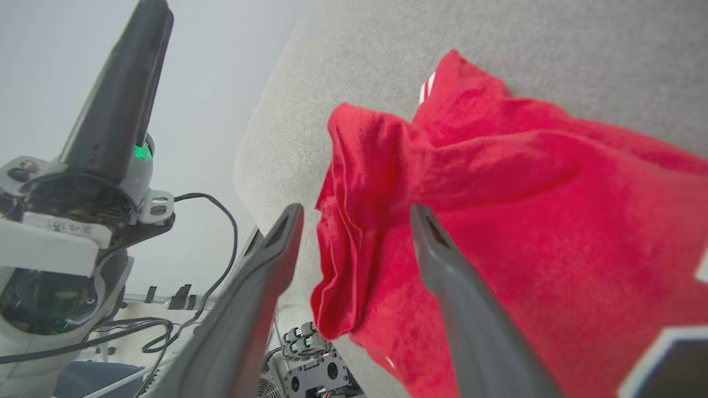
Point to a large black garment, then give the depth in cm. not found
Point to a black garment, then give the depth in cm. black garment not visible
Point to the garment. (525, 220)
